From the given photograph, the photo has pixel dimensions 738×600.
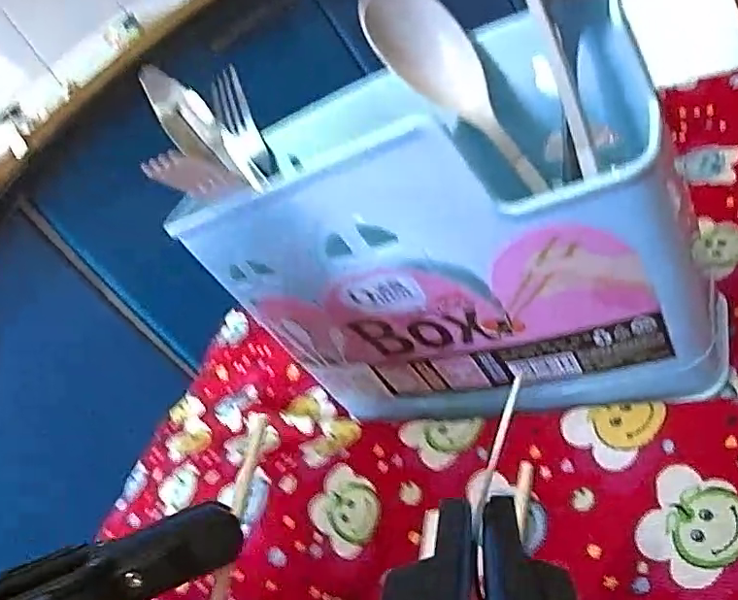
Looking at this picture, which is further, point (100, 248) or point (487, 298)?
point (100, 248)

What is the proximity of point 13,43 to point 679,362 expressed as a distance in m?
1.229

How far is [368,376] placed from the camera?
0.256 metres

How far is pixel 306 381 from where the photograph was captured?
0.369 metres

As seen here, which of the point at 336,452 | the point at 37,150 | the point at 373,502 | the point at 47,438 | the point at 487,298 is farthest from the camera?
the point at 47,438

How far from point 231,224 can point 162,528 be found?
109 millimetres

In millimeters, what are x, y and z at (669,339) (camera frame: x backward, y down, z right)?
(-182, 12, 100)

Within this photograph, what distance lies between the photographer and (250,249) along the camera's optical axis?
0.223 m

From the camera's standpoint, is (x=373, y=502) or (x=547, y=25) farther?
(x=373, y=502)

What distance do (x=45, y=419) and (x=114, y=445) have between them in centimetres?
9.4

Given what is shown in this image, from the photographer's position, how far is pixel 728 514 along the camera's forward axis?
0.146 metres

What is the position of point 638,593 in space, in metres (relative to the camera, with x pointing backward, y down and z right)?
(-0.153, 0.090, 0.081)

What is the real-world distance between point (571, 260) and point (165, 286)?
606mm

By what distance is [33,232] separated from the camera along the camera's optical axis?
0.592 meters

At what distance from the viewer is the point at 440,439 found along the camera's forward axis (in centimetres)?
23.9

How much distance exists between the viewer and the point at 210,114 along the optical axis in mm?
272

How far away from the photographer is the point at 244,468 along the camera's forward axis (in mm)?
318
